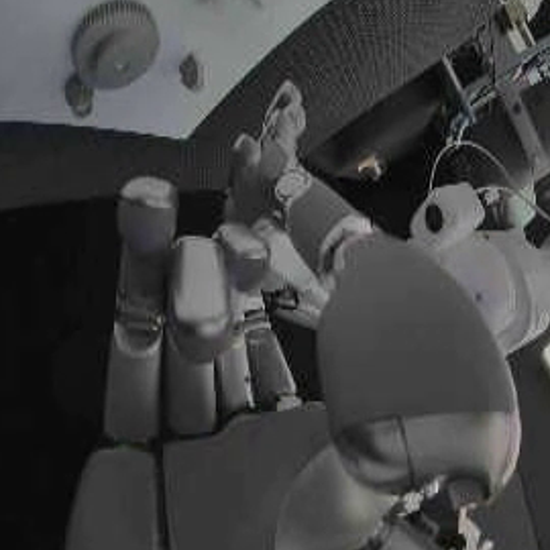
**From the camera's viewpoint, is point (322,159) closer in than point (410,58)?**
No

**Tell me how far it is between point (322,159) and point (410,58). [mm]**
1122 mm

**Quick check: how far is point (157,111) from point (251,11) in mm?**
122 mm

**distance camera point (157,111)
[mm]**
245 mm

